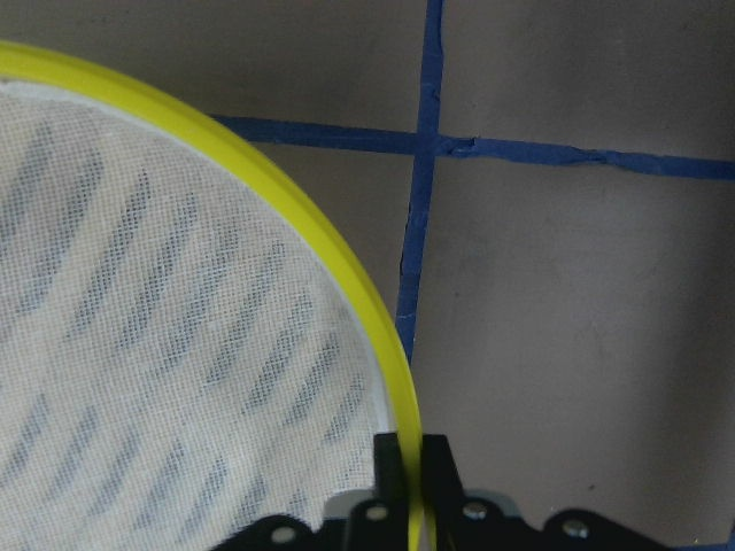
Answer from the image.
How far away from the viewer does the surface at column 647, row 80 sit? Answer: 25.2 centimeters
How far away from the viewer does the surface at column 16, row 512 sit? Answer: 17.1 centimeters
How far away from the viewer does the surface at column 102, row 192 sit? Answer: 14.9 centimeters
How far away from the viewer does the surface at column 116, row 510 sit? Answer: 17.7 centimeters
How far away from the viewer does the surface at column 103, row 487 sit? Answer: 17.5 centimeters
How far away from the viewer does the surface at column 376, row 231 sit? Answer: 25.0 centimeters
